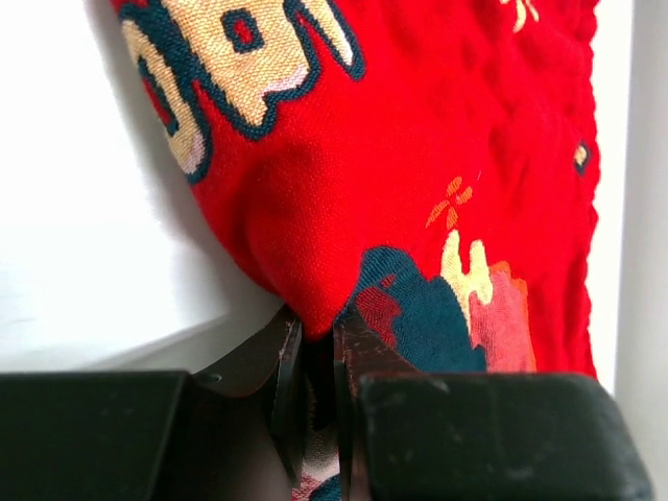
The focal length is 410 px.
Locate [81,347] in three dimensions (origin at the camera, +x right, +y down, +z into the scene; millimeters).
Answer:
(-72, 25, 113)

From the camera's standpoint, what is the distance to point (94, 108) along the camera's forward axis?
0.11 metres

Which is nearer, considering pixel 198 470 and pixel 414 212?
pixel 198 470

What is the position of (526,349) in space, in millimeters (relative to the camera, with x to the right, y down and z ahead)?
(113, 55, 242)

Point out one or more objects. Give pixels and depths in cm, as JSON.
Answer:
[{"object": "red cloth", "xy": [418, 157], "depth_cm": 14.8}]

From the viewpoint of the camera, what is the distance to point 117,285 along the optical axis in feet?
0.39

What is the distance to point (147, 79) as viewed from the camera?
9.9 cm

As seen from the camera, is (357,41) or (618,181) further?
(618,181)

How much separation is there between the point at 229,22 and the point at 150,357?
98 mm

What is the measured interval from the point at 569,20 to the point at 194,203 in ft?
0.76

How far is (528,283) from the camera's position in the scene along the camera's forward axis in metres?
0.24

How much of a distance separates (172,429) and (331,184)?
9.0cm

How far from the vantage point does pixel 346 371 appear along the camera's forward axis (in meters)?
0.08

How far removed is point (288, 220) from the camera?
0.11 meters

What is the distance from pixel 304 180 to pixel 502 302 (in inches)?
6.05

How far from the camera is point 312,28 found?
10.9cm

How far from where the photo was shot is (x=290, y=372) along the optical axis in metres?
0.08

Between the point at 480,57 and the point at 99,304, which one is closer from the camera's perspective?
the point at 99,304
